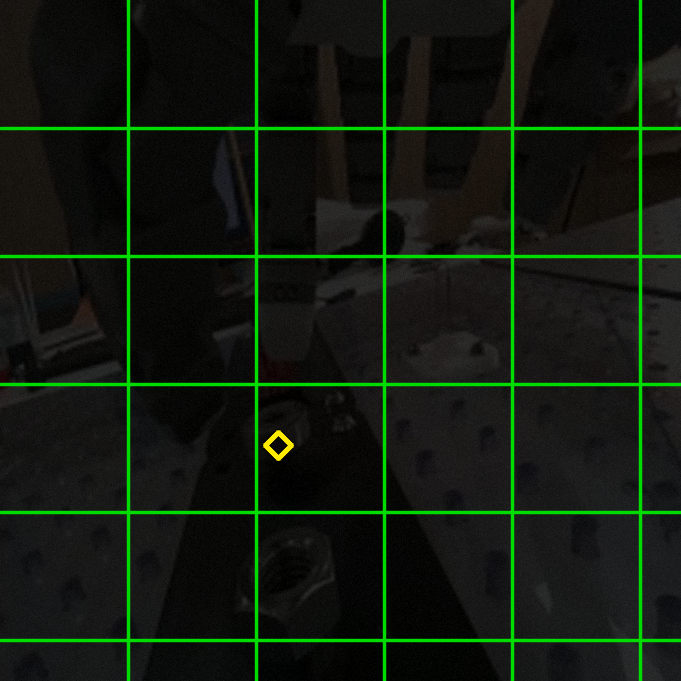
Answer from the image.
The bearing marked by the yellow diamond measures 0.022 meters across.
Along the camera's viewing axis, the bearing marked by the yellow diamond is 0.137 meters out.
